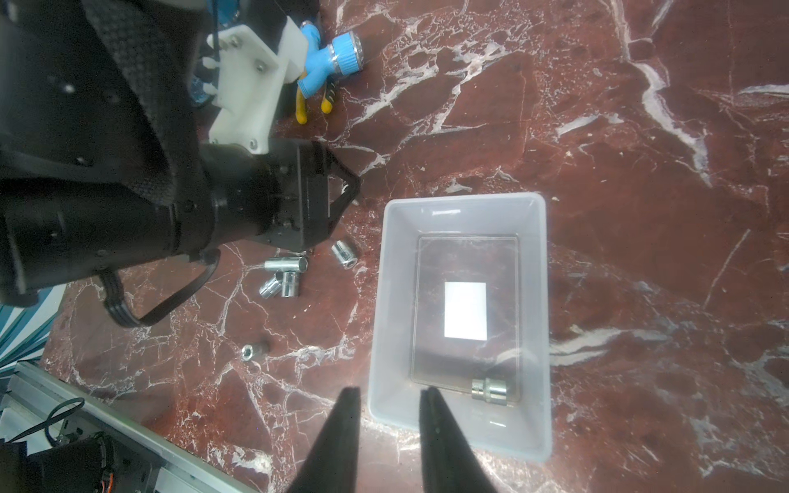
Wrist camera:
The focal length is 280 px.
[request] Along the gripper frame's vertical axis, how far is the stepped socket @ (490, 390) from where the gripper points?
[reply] Down: 10.1 cm
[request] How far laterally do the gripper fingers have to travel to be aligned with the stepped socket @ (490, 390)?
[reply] Right: 7.8 cm
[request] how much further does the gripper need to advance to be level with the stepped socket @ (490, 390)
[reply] 8.1 cm
